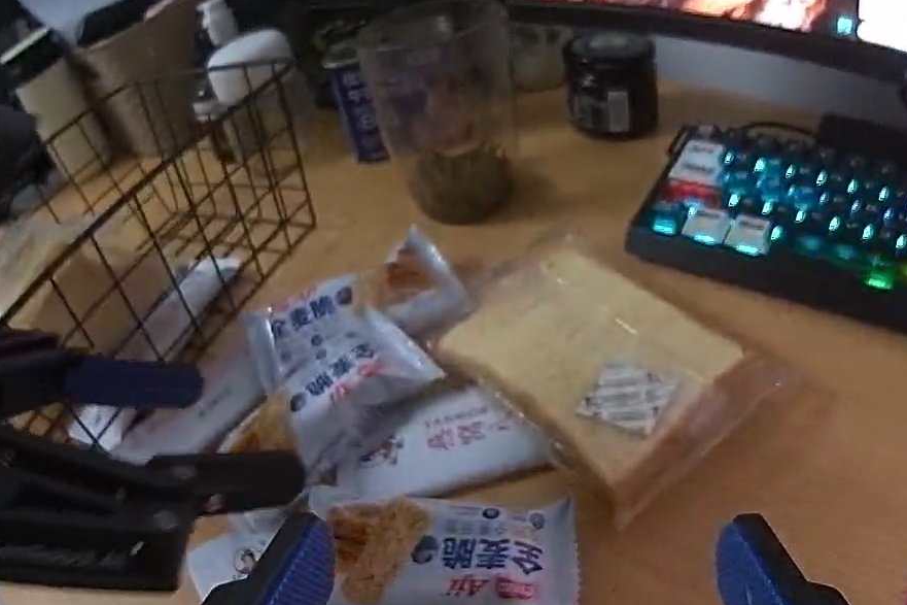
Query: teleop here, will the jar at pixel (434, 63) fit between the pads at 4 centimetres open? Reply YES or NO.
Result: NO
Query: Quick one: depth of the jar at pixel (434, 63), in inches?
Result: 11.8
